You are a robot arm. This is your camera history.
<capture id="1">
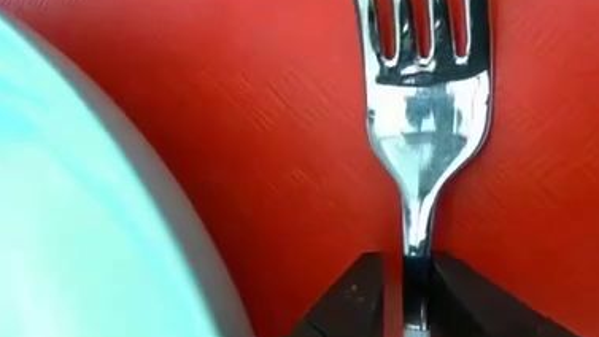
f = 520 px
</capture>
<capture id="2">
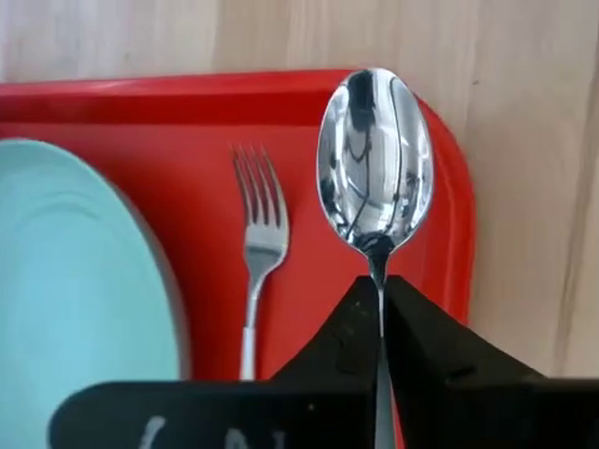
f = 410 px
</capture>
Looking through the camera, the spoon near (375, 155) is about 10.7 centimeters away.
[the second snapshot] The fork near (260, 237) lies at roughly 21.6 centimeters from the camera.
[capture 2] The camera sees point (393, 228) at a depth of 10.6 centimeters.
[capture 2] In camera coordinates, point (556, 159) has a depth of 15.5 centimeters.
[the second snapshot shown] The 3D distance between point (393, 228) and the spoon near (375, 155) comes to 2.0 centimeters.
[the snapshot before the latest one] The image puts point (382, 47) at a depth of 10.0 centimeters.
